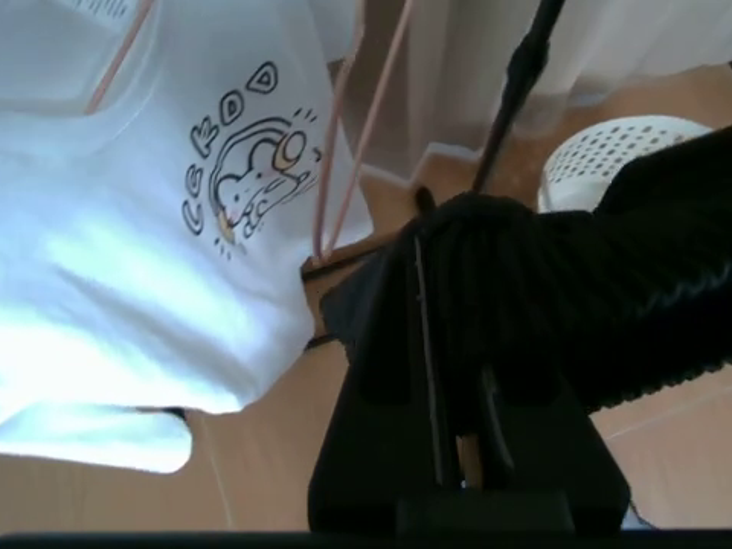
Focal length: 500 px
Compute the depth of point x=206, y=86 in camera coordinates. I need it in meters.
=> 0.401 m or so.
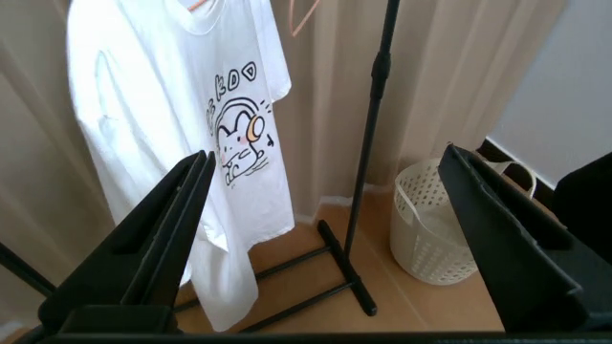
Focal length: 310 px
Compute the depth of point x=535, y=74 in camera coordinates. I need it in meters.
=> 1.269 m or so.
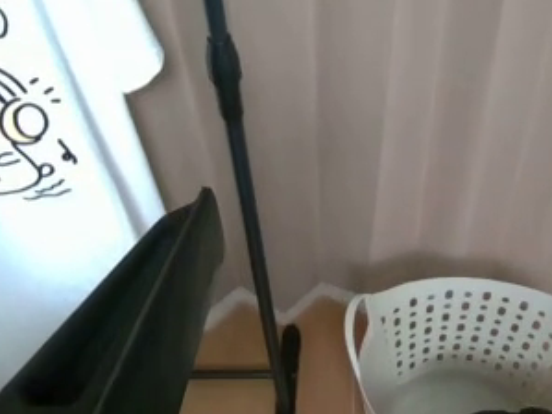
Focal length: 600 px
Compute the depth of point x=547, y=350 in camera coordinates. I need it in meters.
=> 1.032 m or so.
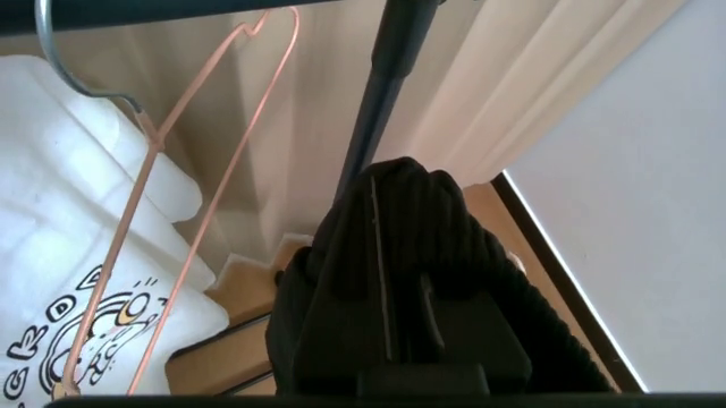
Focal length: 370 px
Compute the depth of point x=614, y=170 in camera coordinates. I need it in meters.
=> 1.105 m or so.
